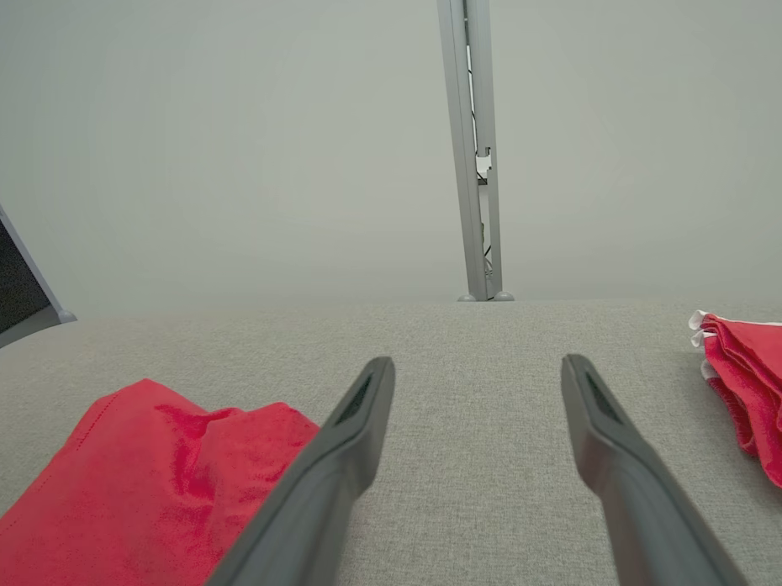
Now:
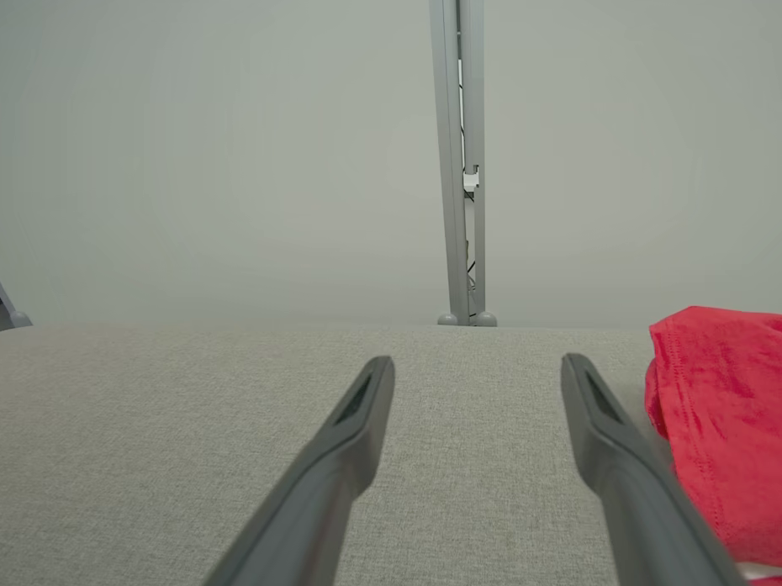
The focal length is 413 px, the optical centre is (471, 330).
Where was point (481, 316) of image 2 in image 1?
[498, 296]
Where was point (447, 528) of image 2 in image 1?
[473, 466]
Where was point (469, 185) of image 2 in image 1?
[482, 171]
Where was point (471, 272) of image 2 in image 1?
[488, 255]
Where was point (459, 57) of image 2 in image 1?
[467, 43]
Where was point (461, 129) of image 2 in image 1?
[472, 114]
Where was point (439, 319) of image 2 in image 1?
[458, 299]
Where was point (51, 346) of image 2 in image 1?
[105, 335]
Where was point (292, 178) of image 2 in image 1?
[313, 171]
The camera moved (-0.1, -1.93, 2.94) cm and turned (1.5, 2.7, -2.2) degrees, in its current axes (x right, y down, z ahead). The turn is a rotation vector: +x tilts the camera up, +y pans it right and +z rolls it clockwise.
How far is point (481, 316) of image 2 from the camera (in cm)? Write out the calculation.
Match in image 1: (498, 296)
Lens distortion: small
Corrected for the turn = (498, 296) rotated by (-1.5, -2.7, 2.2) degrees = (480, 308)
Parallax in y = 308 - 316 = -8 px, too small to triangulate
Depth by eye: about 80.5 cm
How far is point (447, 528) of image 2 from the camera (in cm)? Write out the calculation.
Match in image 1: (473, 466)
Lens distortion: small
Corrected for the turn = (473, 466) rotated by (-1.5, -2.7, 2.2) degrees = (448, 478)
Parallax in y = 478 - 528 = -50 px
Pixels from centre = 478 - 330 = 148 px
Depth = (focal length * move down - pixels from centre * move ahead) / parallax = (413 * (-1.93) - 148 * 2.94) / (-50) = (-797.09 - 435.12) / (-50) = -1232.21 / (-50) = 24.6 cm
